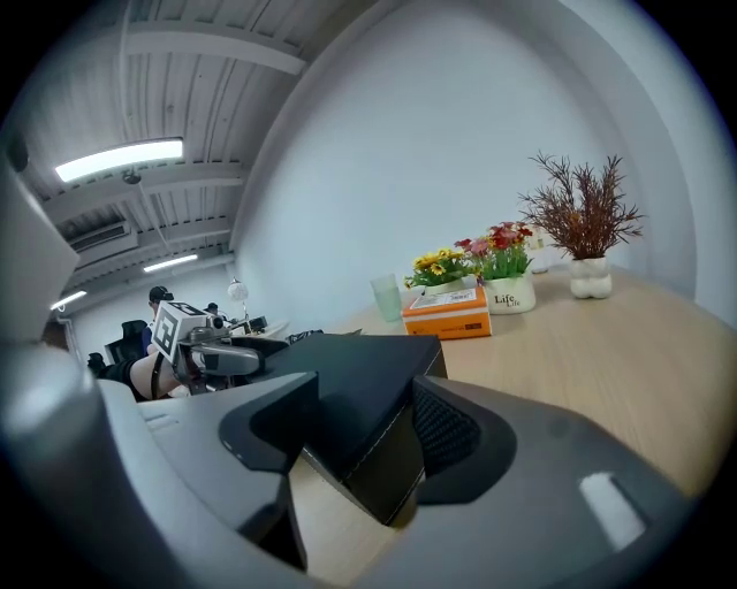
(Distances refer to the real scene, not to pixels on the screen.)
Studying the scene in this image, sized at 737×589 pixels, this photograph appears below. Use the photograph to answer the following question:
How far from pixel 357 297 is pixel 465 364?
3.434 feet

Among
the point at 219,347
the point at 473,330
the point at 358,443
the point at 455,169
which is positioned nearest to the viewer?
the point at 358,443

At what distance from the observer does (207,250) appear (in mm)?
3134

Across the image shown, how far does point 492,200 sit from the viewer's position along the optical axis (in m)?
0.577

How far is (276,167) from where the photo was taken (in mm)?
1402

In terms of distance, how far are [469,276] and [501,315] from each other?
0.441 ft

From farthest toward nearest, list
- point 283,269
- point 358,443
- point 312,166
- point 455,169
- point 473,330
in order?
point 283,269
point 312,166
point 455,169
point 473,330
point 358,443

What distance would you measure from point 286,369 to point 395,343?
0.120 meters

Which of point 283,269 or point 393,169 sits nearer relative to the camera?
point 393,169

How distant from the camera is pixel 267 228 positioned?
5.987 ft

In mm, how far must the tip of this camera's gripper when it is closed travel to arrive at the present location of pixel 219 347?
173

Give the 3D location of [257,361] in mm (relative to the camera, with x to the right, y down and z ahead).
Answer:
(-120, 76, 163)

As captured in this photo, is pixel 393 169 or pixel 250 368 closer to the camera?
pixel 250 368

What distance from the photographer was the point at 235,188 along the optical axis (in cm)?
204.9

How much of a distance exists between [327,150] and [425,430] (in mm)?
1441

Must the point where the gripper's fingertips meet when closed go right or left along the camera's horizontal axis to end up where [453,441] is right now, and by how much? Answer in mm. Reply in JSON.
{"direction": "right", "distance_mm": 40}

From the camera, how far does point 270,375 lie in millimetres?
160

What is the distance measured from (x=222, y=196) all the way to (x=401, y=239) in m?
2.994

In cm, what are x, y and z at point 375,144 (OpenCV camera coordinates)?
(4.1, -82.1, 80.3)

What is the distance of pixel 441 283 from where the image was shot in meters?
0.436

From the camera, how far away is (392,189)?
2.770ft

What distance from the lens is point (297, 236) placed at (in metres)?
1.484

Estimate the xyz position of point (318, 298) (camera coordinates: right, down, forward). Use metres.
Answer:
(-0.457, 0.065, 1.550)

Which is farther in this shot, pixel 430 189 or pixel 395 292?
pixel 430 189

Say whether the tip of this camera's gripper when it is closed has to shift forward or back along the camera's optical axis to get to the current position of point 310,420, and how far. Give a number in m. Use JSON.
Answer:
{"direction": "back", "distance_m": 0.029}

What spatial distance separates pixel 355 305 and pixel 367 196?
749 mm

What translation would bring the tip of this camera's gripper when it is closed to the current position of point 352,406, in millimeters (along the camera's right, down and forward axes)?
(-2, 12, -19)
